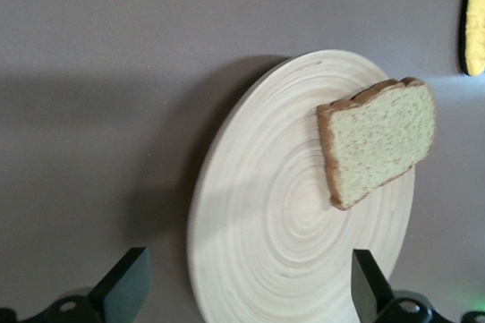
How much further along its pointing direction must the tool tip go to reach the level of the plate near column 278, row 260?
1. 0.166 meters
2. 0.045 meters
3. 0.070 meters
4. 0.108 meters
1. 0.166 meters
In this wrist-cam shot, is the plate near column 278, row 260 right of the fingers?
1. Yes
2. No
1. Yes
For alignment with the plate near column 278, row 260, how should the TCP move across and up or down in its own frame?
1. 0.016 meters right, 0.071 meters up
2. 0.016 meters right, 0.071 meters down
2. 0.016 meters right, 0.071 meters down
